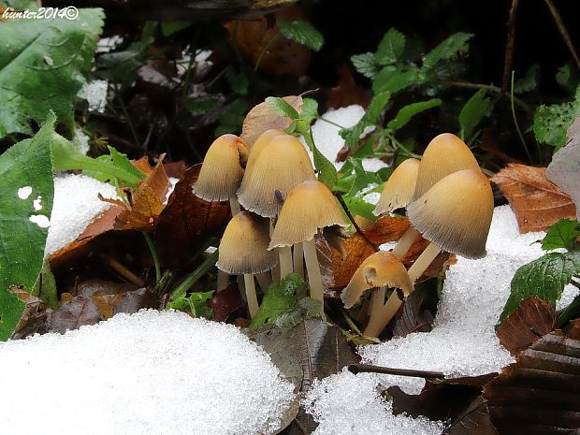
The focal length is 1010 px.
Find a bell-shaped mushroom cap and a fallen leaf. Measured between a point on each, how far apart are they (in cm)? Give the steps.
Bell-shaped mushroom cap: pixel (456, 213), depth ~ 30.6 cm
Fallen leaf: pixel (187, 221), depth ~ 38.3 cm
Difference across the image ~ 8.9 cm
Depth difference = 38.3 - 30.6 = 7.7 cm
Total distance = sqrt(difference across the image**2 + depth difference**2) = sqrt(8.9**2 + 7.7**2) = 11.8 cm
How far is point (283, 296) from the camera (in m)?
0.34
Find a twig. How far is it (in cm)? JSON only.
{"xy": [393, 371], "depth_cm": 30.8}
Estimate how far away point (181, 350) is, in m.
0.33
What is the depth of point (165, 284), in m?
0.39
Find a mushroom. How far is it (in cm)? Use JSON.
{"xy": [435, 170], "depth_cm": 32.2}
